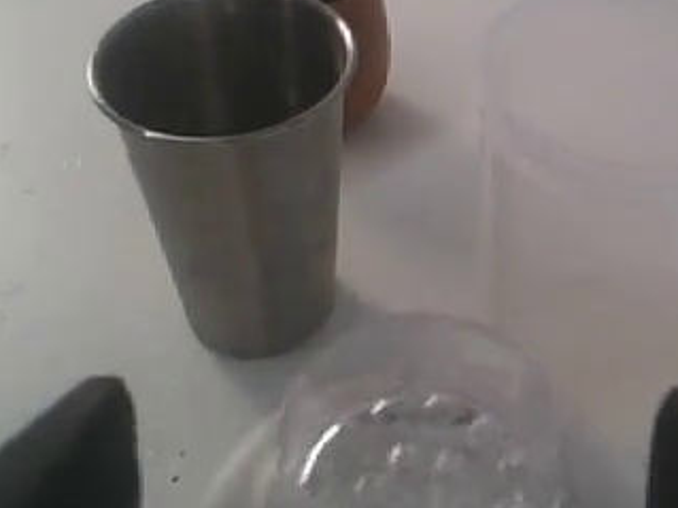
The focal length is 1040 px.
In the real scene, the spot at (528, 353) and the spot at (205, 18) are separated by 174 millimeters, point to point.
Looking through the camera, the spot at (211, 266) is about 372 millimeters away.
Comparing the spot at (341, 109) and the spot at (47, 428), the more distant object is the spot at (341, 109).
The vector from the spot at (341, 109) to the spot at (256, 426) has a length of 125 millimeters.
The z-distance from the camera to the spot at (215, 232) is 356 millimeters.
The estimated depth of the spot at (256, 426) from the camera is 393 millimeters.
